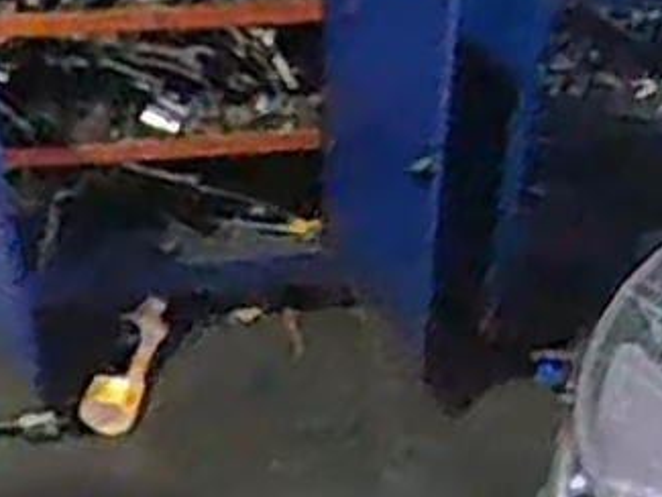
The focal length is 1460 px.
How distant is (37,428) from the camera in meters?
2.012

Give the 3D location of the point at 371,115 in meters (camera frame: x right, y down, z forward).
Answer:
(0.056, -0.183, 1.999)

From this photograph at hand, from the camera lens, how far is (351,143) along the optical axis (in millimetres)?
2034

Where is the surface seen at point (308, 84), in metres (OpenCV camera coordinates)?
(-0.030, -0.222, 1.975)

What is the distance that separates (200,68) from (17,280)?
39.4cm

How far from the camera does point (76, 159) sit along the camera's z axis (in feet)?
6.576

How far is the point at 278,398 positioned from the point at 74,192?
0.414m

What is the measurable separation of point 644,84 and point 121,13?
2.465 feet

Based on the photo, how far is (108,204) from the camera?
2079 millimetres

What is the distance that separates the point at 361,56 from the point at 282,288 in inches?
16.09

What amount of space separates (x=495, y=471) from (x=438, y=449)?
99 millimetres

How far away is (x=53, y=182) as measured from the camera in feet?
6.639

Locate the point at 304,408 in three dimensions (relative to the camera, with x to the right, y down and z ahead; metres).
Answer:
(-0.038, 0.231, 2.119)

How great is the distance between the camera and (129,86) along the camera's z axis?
6.469ft

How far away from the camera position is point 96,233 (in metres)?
2.081

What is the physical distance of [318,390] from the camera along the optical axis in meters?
2.128

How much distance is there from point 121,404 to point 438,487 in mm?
474

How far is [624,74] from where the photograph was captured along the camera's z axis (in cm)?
207.6
